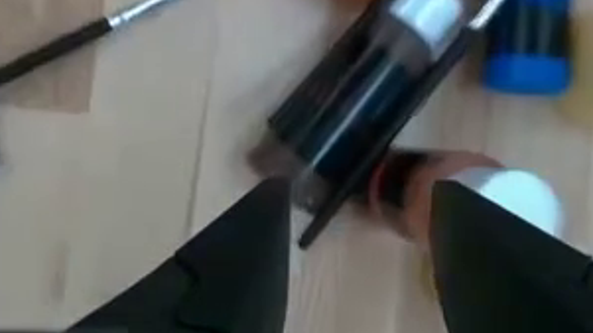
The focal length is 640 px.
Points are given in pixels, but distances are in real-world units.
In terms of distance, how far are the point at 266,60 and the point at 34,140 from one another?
9.2cm

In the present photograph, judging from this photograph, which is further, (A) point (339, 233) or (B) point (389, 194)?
(A) point (339, 233)

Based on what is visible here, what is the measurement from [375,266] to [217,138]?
3.29 inches

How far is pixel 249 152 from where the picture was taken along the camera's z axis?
25.1 centimetres

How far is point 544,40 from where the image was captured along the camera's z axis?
24.5 cm

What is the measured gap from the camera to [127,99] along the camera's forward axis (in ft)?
0.787

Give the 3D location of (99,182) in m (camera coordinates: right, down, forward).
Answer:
(-0.073, 0.005, 0.240)

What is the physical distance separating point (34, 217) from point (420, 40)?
0.512 ft

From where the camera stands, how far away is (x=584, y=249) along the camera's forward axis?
0.959 feet

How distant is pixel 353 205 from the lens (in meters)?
0.264

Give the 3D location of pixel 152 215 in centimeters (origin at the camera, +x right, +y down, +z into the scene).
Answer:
(-5.4, 1.8, 24.5)

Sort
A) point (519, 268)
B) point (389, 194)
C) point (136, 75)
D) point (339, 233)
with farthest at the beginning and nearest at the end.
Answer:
point (339, 233)
point (136, 75)
point (389, 194)
point (519, 268)

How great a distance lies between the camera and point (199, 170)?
0.815 ft

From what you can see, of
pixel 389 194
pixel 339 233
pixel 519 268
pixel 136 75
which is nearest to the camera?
pixel 519 268

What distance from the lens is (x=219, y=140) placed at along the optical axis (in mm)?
249

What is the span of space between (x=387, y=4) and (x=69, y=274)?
15.5 centimetres

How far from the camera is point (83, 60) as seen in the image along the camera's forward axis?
0.235 meters

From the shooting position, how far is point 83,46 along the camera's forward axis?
23.4 cm

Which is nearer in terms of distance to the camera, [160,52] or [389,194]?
[389,194]

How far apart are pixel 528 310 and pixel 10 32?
0.698ft

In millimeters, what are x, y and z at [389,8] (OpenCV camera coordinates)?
(35, -60, 238)

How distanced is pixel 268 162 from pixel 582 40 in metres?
0.138

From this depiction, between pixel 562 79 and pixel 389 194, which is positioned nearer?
pixel 389 194
